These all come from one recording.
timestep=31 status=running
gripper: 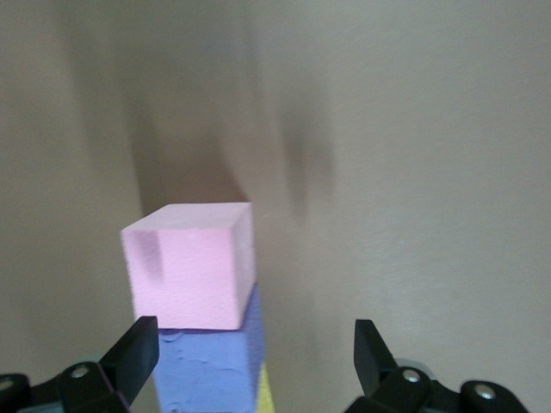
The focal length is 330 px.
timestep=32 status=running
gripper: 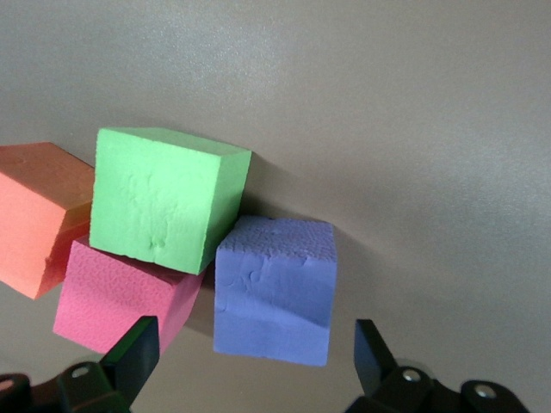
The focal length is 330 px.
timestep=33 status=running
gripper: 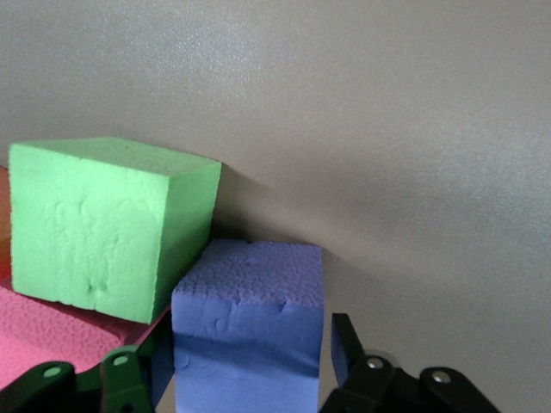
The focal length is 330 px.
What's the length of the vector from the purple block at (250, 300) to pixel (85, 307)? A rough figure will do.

roughly 0.07 m

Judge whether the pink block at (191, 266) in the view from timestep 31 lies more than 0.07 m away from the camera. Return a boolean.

true

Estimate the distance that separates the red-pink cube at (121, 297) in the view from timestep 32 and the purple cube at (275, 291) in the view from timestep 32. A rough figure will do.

roughly 0.08 m

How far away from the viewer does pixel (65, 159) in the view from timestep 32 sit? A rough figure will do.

roughly 0.21 m

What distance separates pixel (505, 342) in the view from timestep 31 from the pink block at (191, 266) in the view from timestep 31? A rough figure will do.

roughly 0.23 m

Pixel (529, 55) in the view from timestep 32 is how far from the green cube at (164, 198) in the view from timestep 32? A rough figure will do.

roughly 0.20 m

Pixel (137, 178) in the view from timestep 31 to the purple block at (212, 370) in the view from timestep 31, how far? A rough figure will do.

roughly 0.14 m

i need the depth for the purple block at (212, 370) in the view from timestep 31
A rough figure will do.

roughly 0.20 m

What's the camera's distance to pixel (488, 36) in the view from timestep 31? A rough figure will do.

roughly 0.19 m

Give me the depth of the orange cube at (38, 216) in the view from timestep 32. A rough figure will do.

roughly 0.17 m

